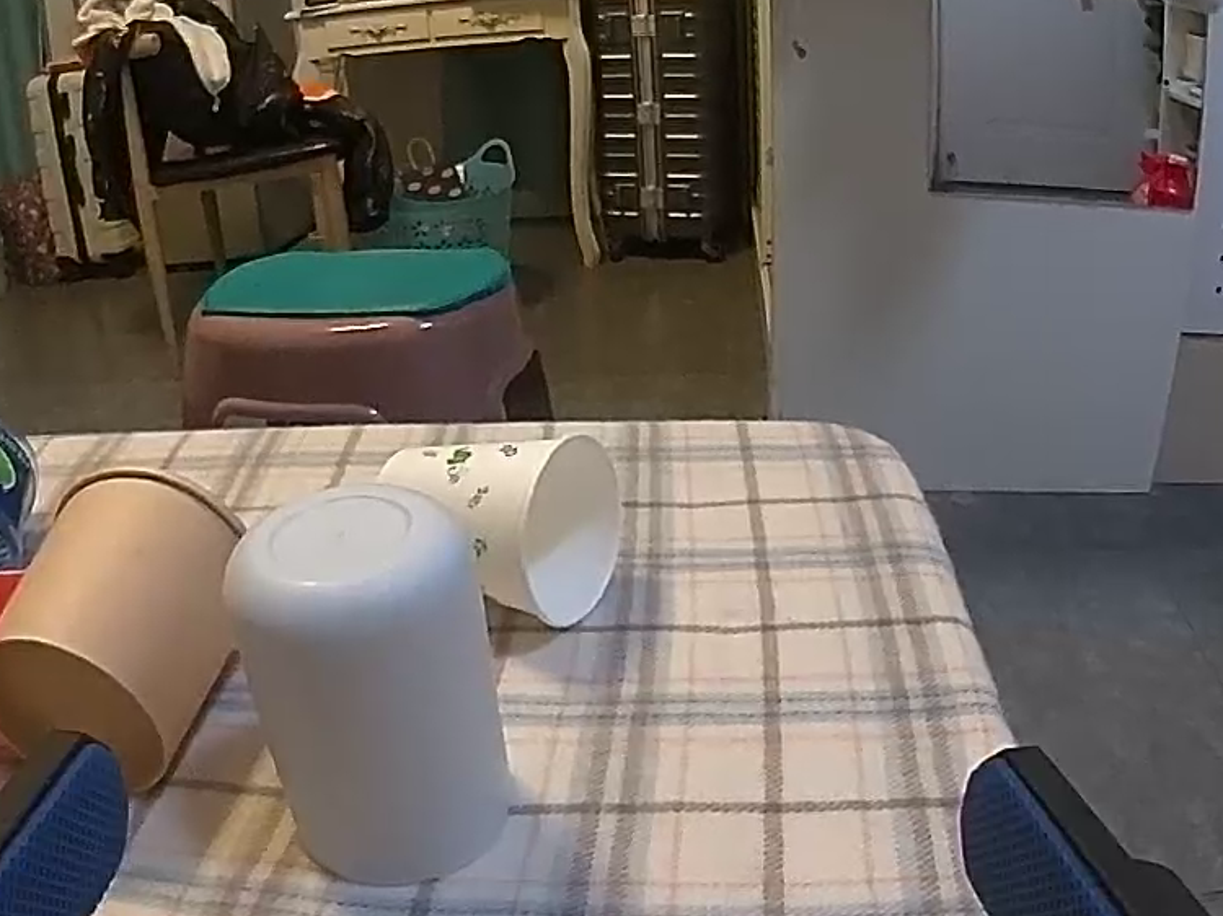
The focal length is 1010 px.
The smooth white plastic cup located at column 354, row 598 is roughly 2.6 in across.
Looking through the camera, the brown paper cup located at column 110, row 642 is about 11.4 in away.
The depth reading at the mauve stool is 34.7 in.
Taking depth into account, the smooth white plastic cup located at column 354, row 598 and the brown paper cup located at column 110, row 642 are 4.1 in apart.
